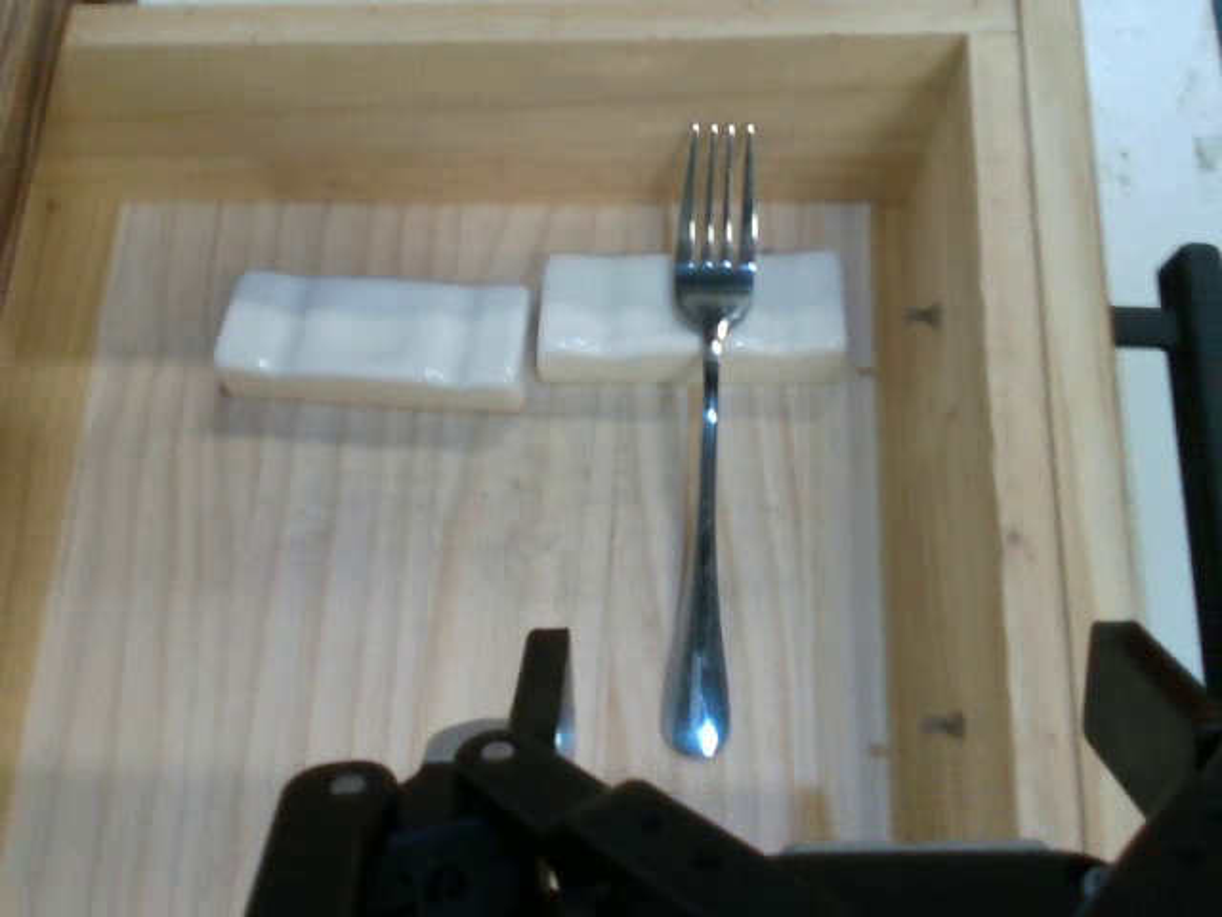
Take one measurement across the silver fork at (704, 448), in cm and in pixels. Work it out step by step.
Physical span ~ 19.8 cm
Edge pixels: (686, 754), (722, 144)
Span in pixels = sqrt((722 - 686)**2 + (754 - 144)**2) = 611 px
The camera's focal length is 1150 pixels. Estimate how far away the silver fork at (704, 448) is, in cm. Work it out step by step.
Distance = focal length * physical span / span in pixels = 1150 * 19.8 / 611 = 37.3 cm
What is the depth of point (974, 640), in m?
0.303
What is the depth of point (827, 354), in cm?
38.2
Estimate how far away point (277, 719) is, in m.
0.372
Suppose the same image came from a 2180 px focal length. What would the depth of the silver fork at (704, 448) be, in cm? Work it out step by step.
Distance = focal length * physical span / span in pixels = 2180 * 19.8 / 611 = 70.6 cm
